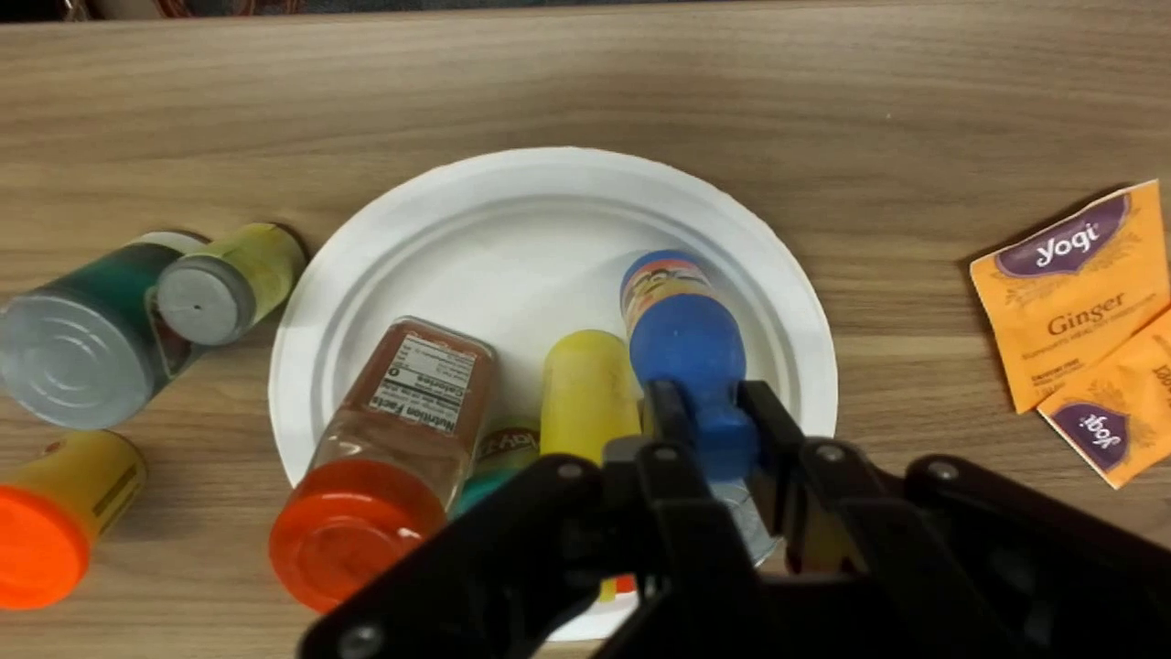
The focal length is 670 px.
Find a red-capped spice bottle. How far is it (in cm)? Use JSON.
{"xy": [426, 379], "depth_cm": 22.3}
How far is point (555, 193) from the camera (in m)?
0.222
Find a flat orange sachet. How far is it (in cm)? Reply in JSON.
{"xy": [1066, 315], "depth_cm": 25.8}
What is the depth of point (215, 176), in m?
0.239
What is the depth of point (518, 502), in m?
0.111
